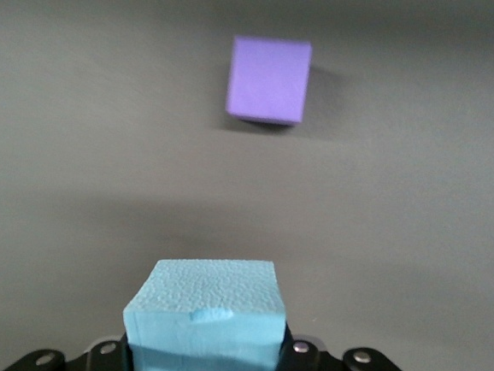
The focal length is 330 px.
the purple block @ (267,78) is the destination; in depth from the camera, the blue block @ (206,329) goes farther
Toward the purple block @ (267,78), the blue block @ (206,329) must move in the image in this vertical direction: up.
